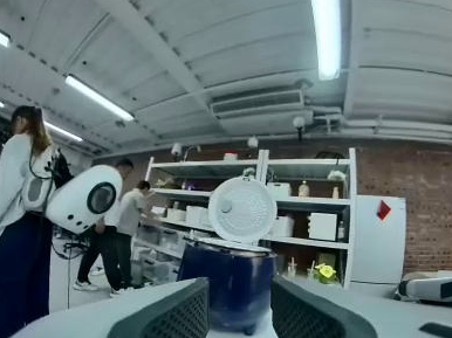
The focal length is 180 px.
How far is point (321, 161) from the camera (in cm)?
171.7
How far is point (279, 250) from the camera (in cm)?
223.7
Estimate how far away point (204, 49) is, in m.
1.64
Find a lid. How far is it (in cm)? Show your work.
Position in the image: (240, 208)
Endpoints: (209, 210), (275, 210)
Size in the image = 275 - 209 = 66 px
True size ~ 25.9 cm
Depth = focal length * true size / size in the image = 180 * 25.9 / 66 = 70.6 cm
